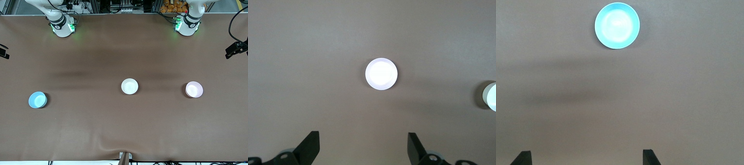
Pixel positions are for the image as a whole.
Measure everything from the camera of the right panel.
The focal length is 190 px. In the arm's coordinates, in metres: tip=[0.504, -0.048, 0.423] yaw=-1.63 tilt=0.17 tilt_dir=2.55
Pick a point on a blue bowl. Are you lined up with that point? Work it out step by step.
Blue bowl: pixel (616, 25)
Spot straight below the gripper: (607, 67)
Error right in the picture ~ 0.028 m
Error up in the picture ~ 0.123 m
Picture right, in the arm's axes = (cos(yaw), sin(yaw)) = (cos(-1.63), sin(-1.63)) = (-0.059, -0.998)
Picture up, in the arm's axes = (-sin(yaw), cos(yaw)) = (0.998, -0.059)
Move = error right * picture right + error up * picture up = 0.028 * (-0.059, -0.998) + 0.123 * (0.998, -0.059) = (0.121, -0.035) m
Target = tip + move = (0.504, -0.048) + (0.121, -0.035) = (0.625, -0.083) m
Length of the move = sqrt(0.121**2 + (-0.035)**2) = 0.126 m
Lined up (within 0.02 m)? 0.126 >= 0.02, so no
